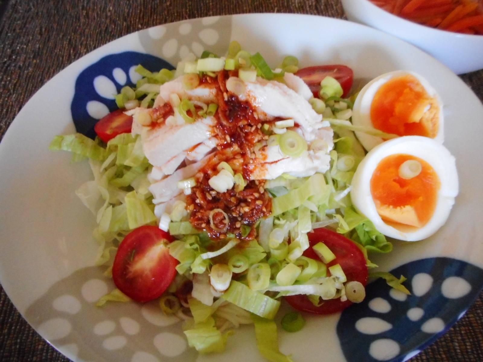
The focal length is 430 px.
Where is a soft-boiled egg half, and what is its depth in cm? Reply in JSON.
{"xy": [405, 187], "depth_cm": 18.8}
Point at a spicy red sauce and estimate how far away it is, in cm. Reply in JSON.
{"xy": [240, 160], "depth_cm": 18.9}
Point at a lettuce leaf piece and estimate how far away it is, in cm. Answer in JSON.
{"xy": [251, 300], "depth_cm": 18.0}
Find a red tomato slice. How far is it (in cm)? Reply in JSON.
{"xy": [342, 258], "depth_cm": 18.7}
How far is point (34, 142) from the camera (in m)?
0.20
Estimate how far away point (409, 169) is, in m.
0.18
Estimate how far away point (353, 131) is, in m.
0.21
